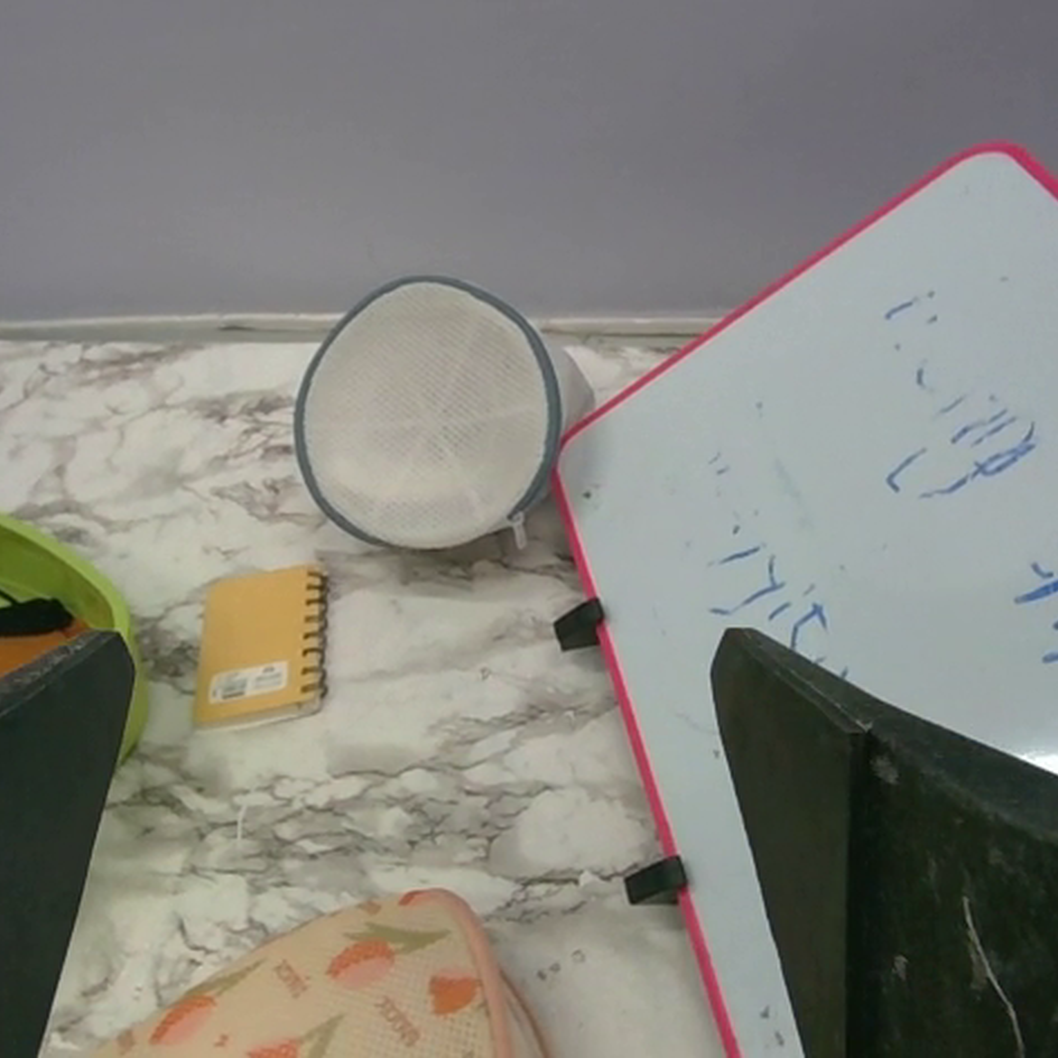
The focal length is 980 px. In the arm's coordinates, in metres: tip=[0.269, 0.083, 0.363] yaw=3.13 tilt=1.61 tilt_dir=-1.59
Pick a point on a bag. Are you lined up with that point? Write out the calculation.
Bag: at (377, 985)
Spot straight below the gripper: below the image
Error right in the image ≈ -0.094 m
Error up in the image ≈ 0.042 m
Image right, in the arm's axes = (cos(yaw), sin(yaw)) = (cos(3.13), sin(3.13)) = (-1.000, 0.012)
Image up, in the arm's axes = (-sin(yaw), cos(yaw)) = (-0.012, -1.000)
Move = error right × image right + error up × image up = -0.094 × (-1.000, 0.012) + 0.042 × (-0.012, -1.000) = (0.093, -0.043) m
Target = tip + move = (0.269, 0.083) + (0.093, -0.043) = (0.362, 0.040) m
Distance to move = √(0.093² + (-0.043)²) = 0.102 m
Lined up (within 0.02 m)? 0.102 ≥ 0.02, so no
